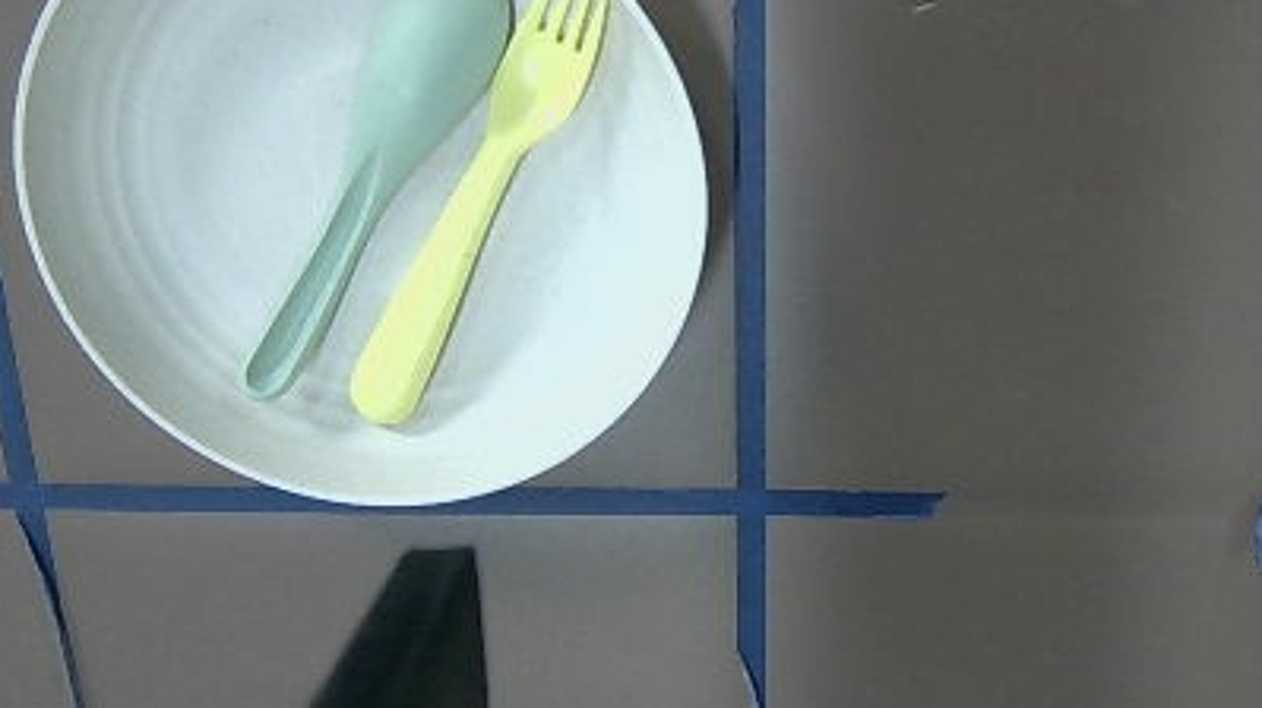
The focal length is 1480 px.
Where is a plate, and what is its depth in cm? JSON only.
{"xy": [197, 45], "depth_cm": 43.5}
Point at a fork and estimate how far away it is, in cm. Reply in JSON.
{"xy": [555, 45], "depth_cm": 42.3}
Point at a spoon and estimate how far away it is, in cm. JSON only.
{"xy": [444, 23], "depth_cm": 41.7}
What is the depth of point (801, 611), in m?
0.50
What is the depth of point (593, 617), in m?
0.50
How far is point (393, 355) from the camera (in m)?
0.45
